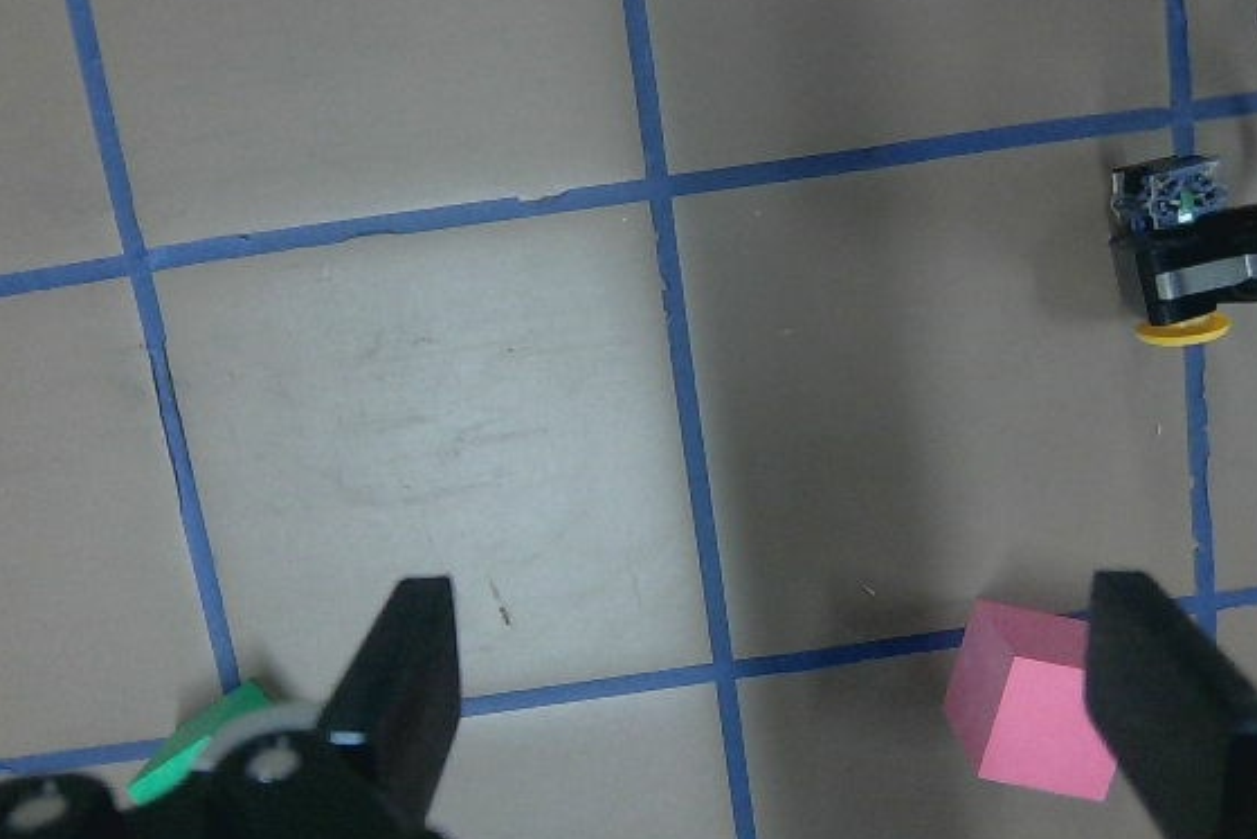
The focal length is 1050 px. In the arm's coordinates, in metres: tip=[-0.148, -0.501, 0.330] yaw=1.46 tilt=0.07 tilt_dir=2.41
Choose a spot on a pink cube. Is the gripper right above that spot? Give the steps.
Pink cube: pixel (1024, 727)
Spot straight below the gripper: (708, 318)
Error right in the image ≈ 0.134 m
Error up in the image ≈ -0.177 m
Image right, in the arm's axes = (cos(yaw), sin(yaw)) = (cos(1.46), sin(1.46)) = (0.111, 0.994)
Image up, in the arm's axes = (-sin(yaw), cos(yaw)) = (-0.994, 0.111)
Move = error right × image right + error up × image up = 0.134 × (0.111, 0.994) + (-0.177) × (-0.994, 0.111) = (0.191, 0.114) m
New position = tip + move = (-0.148, -0.501) + (0.191, 0.114) = (0.043, -0.387) m
Length of the move = √(0.191² + 0.114²) = 0.222 m
Lined up (within 0.02 m)? 0.222 ≥ 0.02, so no
